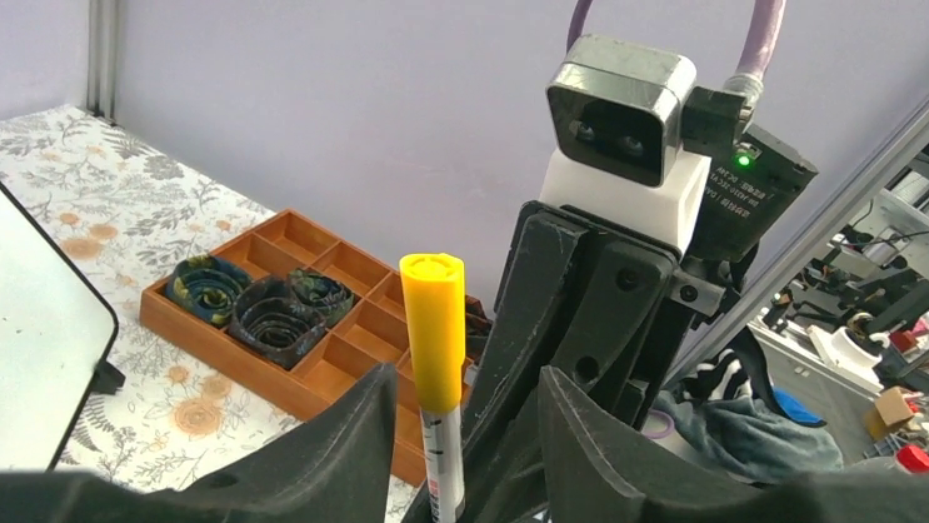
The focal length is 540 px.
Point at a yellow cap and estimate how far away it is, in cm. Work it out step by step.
Location: (433, 272)
Opposite edges: (409, 334), (464, 332)
Size in pixels = sqrt((464 - 409)^2 + (334 - 332)^2) = 55 px
Real size: about 1.2 cm
Distance = focal length * real size / size in pixels = 540 * 1.2 / 55 = 11.8 cm
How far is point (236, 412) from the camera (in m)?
0.54
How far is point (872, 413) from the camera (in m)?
3.27
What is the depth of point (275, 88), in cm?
78.8
